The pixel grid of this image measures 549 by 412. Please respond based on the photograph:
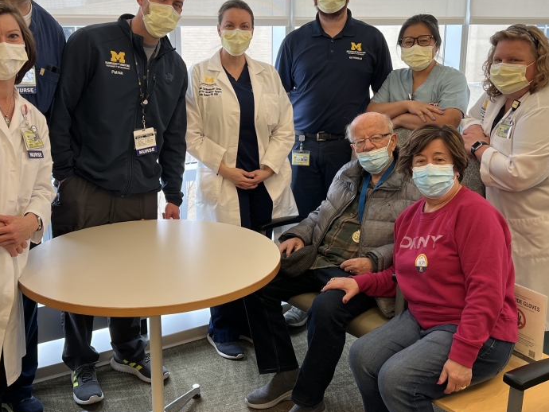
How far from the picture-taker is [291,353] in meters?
2.71

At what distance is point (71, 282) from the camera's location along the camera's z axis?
6.24ft

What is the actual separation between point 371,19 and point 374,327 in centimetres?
237

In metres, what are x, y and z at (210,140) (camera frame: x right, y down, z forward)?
(-0.32, -0.32, 2.95)

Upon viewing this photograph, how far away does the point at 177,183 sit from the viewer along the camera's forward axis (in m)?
2.83

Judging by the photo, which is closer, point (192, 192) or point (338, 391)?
point (338, 391)

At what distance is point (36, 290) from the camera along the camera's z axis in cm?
183

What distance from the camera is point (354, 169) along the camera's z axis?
2585 millimetres

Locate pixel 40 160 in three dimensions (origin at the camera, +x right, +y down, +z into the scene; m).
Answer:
(-0.81, -0.16, 2.07)

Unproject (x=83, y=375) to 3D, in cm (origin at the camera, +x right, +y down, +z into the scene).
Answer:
(-88, 78, 277)

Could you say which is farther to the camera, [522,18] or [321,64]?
[522,18]

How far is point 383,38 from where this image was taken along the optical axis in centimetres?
314

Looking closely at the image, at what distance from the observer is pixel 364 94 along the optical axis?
315 cm

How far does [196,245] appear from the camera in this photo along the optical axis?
2284 millimetres

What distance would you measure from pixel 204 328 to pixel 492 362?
177cm

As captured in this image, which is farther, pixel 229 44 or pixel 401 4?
pixel 401 4

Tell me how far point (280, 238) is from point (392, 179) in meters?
0.62

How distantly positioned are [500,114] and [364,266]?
0.89 metres

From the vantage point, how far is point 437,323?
2109 millimetres

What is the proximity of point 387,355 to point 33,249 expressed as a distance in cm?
134

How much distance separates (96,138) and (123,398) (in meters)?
1.20

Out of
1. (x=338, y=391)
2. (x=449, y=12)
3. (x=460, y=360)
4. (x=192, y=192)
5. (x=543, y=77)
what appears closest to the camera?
(x=460, y=360)

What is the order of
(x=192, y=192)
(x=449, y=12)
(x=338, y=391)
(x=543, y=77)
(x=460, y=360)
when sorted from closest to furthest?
(x=460, y=360), (x=543, y=77), (x=338, y=391), (x=192, y=192), (x=449, y=12)
